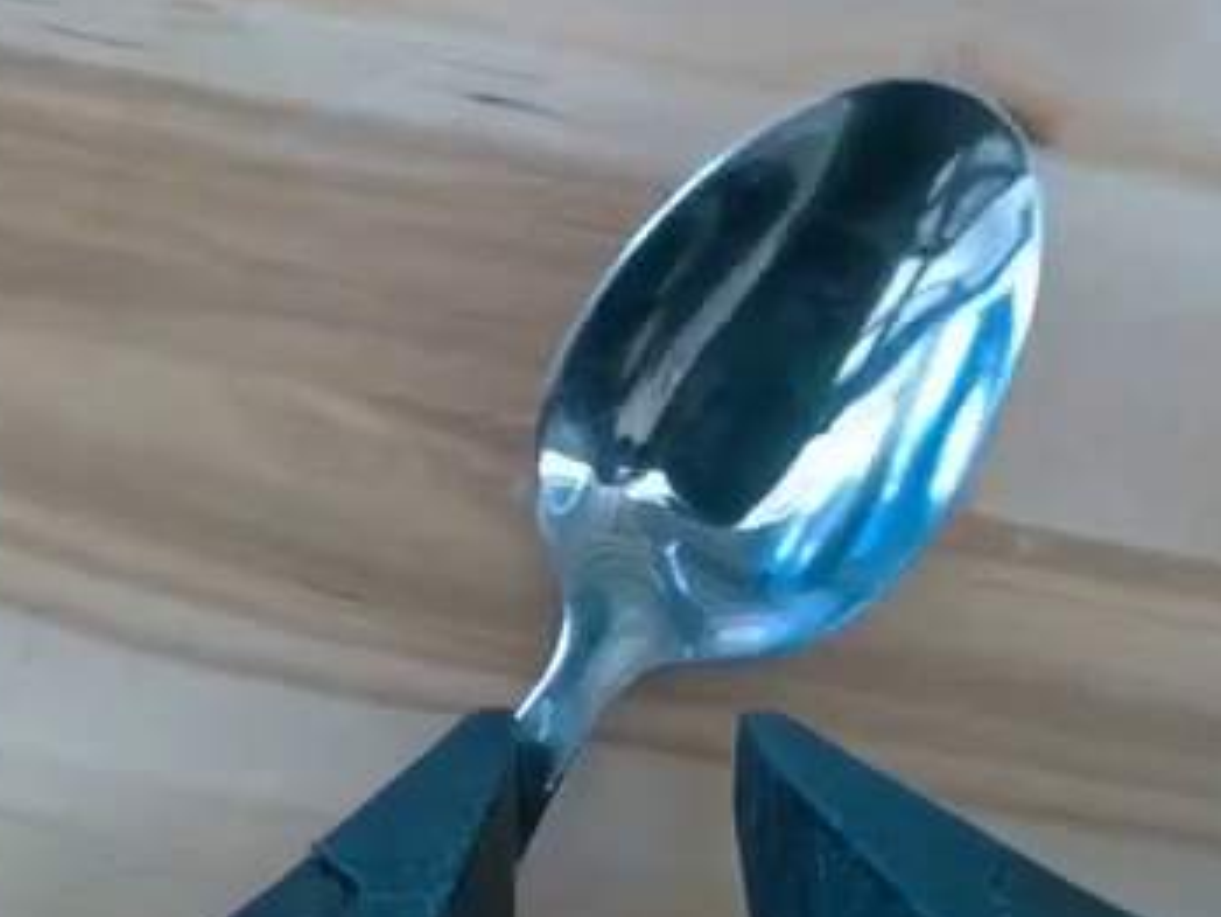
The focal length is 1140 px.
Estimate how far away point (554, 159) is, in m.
0.13
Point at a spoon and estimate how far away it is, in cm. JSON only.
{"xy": [792, 348], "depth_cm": 11.2}
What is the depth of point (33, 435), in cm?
12.3
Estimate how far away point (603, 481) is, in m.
0.11
